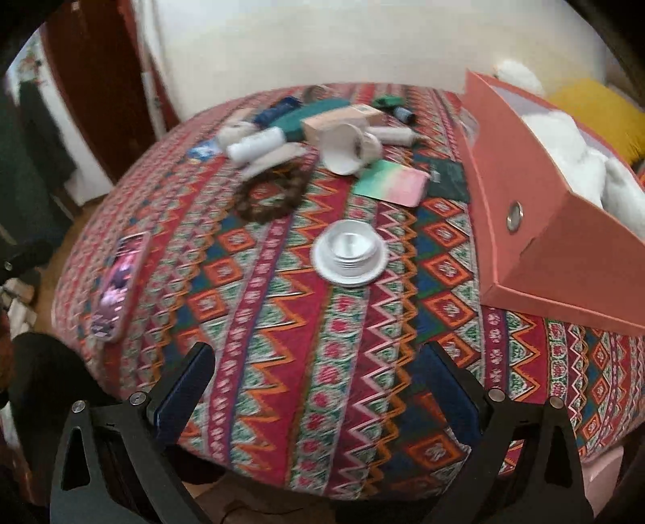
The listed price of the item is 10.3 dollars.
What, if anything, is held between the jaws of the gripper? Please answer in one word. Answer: Nothing
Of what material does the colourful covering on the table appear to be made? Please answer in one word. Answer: Fabric
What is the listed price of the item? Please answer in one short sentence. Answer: The listed price of the item is 10.3 dollars.
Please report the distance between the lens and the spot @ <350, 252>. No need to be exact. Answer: Roughly 21 cm.
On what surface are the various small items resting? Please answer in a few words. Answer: A table with a patterned cloth
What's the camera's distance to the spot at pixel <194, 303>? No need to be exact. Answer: Approximately 23 cm.
